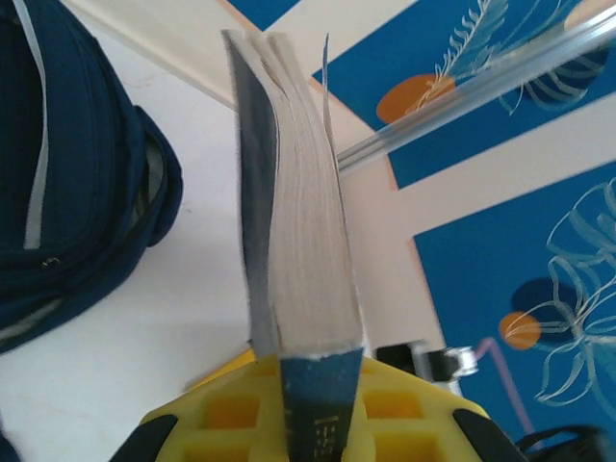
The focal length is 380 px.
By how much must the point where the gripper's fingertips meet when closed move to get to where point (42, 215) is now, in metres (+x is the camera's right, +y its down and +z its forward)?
(-0.196, -0.046, 0.181)

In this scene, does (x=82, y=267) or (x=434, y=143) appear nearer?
(x=82, y=267)

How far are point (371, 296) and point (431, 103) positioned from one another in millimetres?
431

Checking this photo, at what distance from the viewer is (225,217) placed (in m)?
0.540

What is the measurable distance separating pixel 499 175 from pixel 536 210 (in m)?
0.095

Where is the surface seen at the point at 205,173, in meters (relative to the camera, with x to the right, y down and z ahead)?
(-0.147, -0.081, 0.541)

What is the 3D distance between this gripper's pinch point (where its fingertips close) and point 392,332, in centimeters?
72.3

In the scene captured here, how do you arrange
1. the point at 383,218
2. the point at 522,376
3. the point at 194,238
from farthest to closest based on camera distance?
the point at 383,218, the point at 522,376, the point at 194,238

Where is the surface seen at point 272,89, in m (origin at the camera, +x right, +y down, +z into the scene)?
(-0.007, -0.026, 0.069)

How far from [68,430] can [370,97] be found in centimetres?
69.0

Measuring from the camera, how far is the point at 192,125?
0.557 m

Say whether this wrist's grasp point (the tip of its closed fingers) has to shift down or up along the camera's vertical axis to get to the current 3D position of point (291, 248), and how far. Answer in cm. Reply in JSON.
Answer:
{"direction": "up", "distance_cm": 3.2}

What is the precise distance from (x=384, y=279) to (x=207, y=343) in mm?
467

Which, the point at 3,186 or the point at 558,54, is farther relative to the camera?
the point at 558,54

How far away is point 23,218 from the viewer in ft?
0.885

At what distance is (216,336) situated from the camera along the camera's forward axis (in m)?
0.448

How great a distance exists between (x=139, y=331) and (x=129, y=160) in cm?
16.8

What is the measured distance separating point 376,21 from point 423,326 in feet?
1.808

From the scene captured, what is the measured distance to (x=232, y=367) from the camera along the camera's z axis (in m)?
0.441

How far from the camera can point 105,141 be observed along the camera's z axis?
341mm

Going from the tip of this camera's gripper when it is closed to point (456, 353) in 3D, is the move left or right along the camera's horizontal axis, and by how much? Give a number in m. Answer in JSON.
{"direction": "right", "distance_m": 0.113}

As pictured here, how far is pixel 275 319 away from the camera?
0.049m

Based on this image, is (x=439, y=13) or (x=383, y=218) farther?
(x=383, y=218)

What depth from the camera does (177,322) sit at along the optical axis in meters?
0.412

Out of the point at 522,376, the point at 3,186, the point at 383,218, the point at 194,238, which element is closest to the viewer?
the point at 3,186

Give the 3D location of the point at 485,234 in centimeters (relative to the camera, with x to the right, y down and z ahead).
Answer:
(33.6, 0.7, 71.6)

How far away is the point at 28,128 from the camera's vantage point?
0.948 feet
